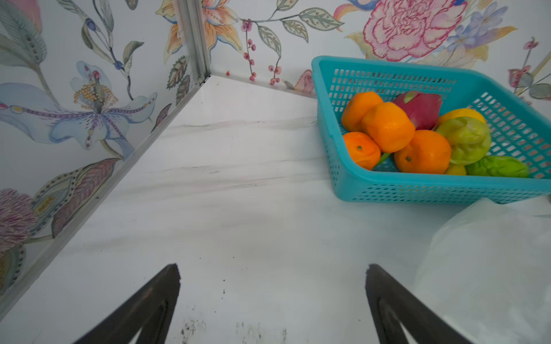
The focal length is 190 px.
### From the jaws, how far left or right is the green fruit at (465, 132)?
Probably 279 millimetres right.

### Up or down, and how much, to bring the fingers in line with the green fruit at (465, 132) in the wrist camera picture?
Jog 6 millimetres up.

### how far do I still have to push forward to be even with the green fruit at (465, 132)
I'd say 202 millimetres.

